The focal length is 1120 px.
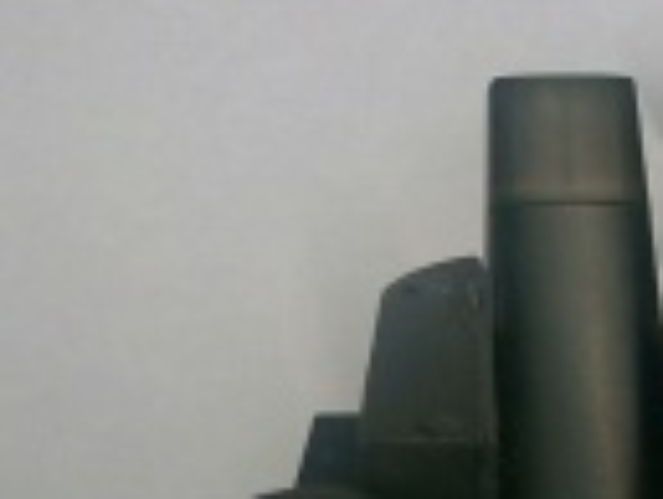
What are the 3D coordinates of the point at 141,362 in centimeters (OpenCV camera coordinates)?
(-3.2, 2.0, 19.6)

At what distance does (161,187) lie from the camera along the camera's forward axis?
0.218 m

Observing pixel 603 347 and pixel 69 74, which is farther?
pixel 69 74

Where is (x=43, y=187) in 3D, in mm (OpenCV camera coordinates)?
(-52, -11, 221)

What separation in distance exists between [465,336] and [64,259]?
0.427ft

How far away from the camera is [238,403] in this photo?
189mm

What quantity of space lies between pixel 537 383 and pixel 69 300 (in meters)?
0.119

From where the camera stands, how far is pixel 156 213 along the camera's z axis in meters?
0.214

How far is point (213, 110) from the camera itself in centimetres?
22.7

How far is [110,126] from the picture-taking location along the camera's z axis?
228mm

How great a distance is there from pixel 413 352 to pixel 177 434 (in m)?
0.102

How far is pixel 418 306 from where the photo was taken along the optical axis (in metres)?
0.102

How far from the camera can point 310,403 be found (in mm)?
186

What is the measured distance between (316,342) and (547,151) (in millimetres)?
75

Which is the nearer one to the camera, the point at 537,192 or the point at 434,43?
the point at 537,192

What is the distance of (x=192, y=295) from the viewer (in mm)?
203

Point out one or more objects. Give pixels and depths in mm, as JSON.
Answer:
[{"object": "dark cylinder", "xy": [578, 367], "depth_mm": 106}]

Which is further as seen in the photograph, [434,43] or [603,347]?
[434,43]
